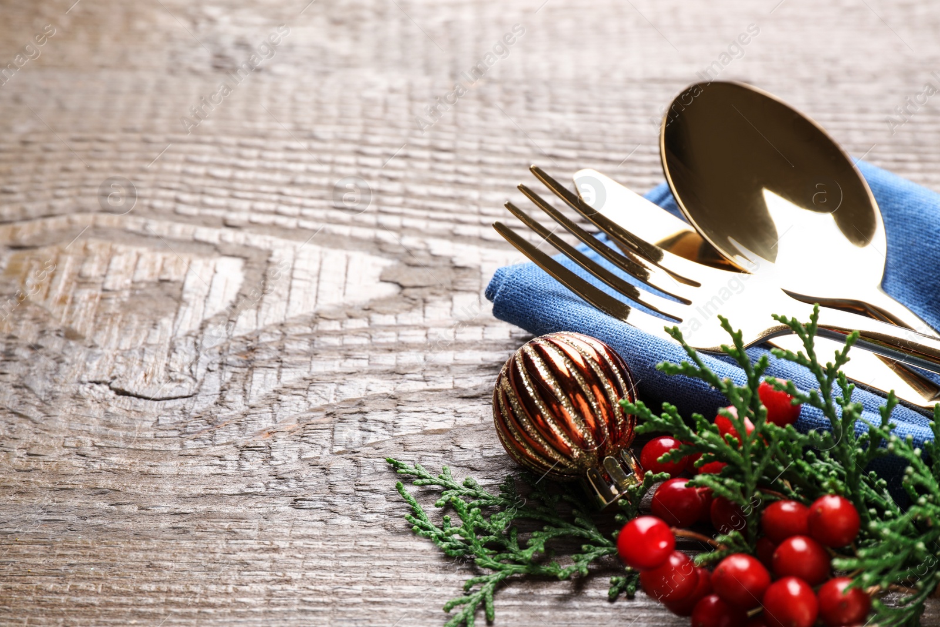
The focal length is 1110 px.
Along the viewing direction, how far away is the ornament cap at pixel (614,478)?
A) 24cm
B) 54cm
A) 24cm
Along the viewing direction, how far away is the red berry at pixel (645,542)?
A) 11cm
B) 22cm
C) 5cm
B) 22cm
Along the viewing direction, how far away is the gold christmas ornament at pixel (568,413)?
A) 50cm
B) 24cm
B) 24cm
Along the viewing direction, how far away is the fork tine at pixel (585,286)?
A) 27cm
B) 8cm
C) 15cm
A) 27cm
